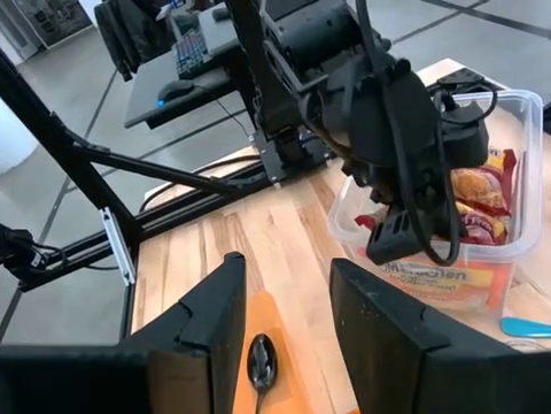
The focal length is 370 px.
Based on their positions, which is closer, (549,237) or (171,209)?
(549,237)

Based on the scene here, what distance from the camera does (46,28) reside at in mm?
5286

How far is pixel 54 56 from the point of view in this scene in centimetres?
545.0

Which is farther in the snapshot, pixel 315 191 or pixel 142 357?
pixel 315 191

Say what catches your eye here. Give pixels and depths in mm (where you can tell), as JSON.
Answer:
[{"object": "noodle container", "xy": [484, 197], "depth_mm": 442}, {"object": "clear tub", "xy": [525, 127]}]

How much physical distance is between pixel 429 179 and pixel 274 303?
0.288 metres

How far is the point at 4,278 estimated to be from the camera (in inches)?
99.40

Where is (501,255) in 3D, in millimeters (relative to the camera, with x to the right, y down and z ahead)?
(185, 40, 316)

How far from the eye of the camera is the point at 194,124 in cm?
319.8

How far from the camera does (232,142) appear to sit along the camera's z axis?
2.767 meters

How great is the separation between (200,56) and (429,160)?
1.078 metres

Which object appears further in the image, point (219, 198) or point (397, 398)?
point (219, 198)

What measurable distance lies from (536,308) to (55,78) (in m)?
6.001

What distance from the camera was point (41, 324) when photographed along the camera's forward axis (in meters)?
2.034

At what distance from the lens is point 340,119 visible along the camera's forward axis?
259 millimetres

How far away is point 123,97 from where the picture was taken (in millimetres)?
4347

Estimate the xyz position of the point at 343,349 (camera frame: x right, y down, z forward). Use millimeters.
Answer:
(17, 35, 94)

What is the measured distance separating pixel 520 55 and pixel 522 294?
8.363 ft
